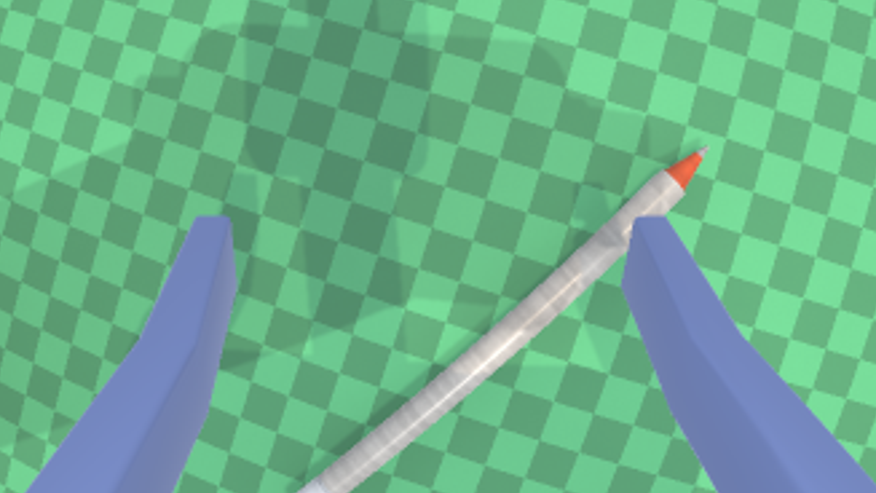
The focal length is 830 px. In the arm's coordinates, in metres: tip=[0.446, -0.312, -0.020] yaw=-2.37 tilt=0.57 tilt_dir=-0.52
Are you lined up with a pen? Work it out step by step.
Pen: pixel (494, 344)
Going straight down, the gripper lands at: (455, 242)
Gap right in the image ≈ 0.008 m
Gap up in the image ≈ -0.020 m
Image right, in the arm's axes = (cos(yaw), sin(yaw)) = (cos(-2.37), sin(-2.37)) = (-0.717, -0.697)
Image up, in the arm's axes = (-sin(yaw), cos(yaw)) = (0.697, -0.717)
Move = gap right × image right + gap up × image up = 0.008 × (-0.717, -0.697) + (-0.020) × (0.697, -0.717) = (-0.020, 0.009) m
New position = tip + move = (0.446, -0.312) + (-0.020, 0.009) = (0.426, -0.303) m
Distance to move = √((-0.020)² + 0.009²) = 0.022 m
Lined up (within 0.02 m)? 0.022 ≥ 0.02, so no
